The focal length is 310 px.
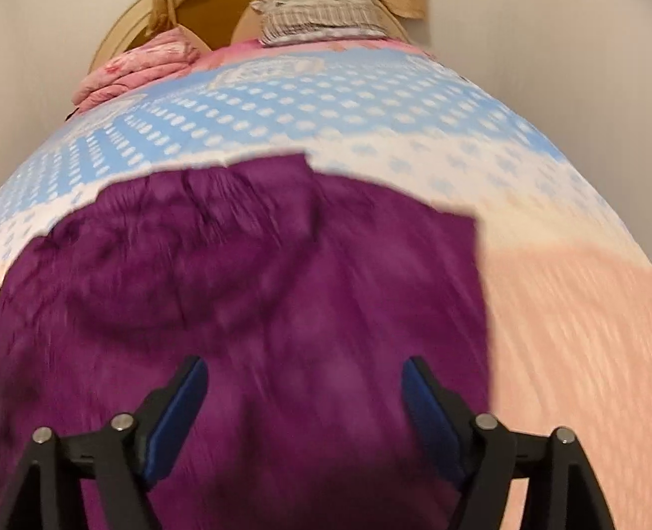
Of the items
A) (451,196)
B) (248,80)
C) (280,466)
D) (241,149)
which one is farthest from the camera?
(248,80)

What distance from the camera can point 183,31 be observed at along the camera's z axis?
1.10m

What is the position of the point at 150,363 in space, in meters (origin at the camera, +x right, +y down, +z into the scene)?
(-0.108, 0.061, 0.161)

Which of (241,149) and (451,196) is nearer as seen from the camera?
(451,196)

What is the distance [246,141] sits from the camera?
1.297 feet

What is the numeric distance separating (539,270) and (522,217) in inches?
2.70

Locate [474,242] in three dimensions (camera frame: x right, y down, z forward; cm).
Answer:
(10.4, -1.6, 19.7)

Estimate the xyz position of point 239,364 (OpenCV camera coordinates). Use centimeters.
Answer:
(-4.7, 5.4, 15.6)

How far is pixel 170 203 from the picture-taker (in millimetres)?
276

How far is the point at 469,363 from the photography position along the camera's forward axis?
0.487ft

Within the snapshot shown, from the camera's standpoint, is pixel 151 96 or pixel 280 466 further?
pixel 151 96

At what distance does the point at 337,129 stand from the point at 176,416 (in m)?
0.40

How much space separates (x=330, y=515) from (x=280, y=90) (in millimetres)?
652

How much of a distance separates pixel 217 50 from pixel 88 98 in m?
0.66

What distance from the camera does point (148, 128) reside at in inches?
19.70

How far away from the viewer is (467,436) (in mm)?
64

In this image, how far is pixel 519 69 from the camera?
1179 mm

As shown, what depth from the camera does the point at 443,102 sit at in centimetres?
46.6

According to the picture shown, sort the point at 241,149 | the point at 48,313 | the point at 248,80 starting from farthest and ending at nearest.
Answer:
the point at 248,80 > the point at 241,149 > the point at 48,313

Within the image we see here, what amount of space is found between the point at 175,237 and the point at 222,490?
8.04 inches

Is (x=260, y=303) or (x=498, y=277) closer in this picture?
(x=260, y=303)

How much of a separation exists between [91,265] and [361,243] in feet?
0.78

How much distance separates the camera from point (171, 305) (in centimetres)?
18.9
